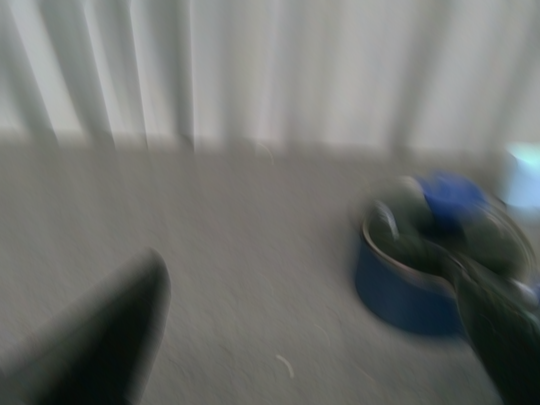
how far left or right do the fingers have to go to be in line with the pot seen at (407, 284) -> right by 115 mm
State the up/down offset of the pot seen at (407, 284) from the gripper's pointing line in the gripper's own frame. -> down by 163 mm
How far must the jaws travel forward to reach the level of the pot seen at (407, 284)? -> 163 mm
